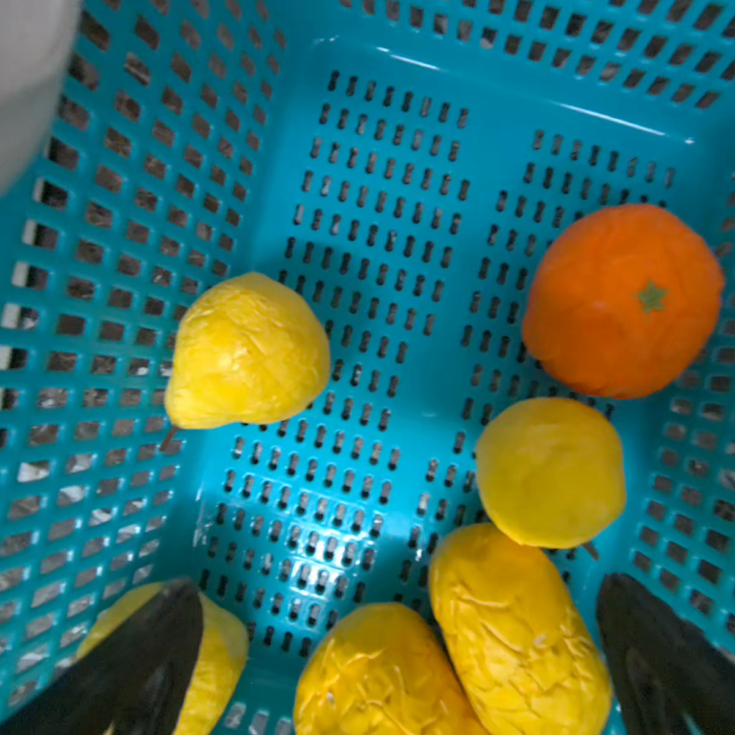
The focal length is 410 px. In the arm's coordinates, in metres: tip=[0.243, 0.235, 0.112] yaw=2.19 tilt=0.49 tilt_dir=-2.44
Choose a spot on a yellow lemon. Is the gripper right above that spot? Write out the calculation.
Yellow lemon: at (551, 483)
Going straight down, the gripper lands at: (407, 485)
Offset right in the picture ≈ 0.049 m
Offset up in the picture ≈ 0.014 m
Picture right, in the arm's axes = (cos(yaw), sin(yaw)) = (cos(2.19), sin(2.19)) = (-0.580, 0.814)
Picture up, in the arm's axes = (-sin(yaw), cos(yaw)) = (-0.814, -0.580)
Move = offset right × picture right + offset up × picture up = 0.049 × (-0.580, 0.814) + 0.014 × (-0.814, -0.580) = (-0.040, 0.032) m
Goal = tip + move = (0.243, 0.235) + (-0.040, 0.032) = (0.203, 0.267) m
Distance to move = √((-0.040)² + 0.032²) = 0.051 m
Lined up (within 0.02 m)? 0.051 ≥ 0.02, so no
